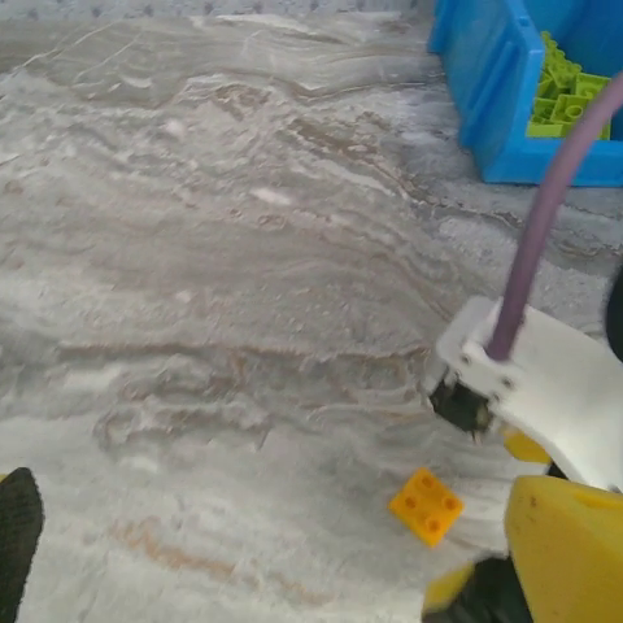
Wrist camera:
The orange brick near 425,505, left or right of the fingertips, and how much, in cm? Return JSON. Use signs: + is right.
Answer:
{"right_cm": 9.0}
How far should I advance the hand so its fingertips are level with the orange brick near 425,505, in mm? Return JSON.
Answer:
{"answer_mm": 144}
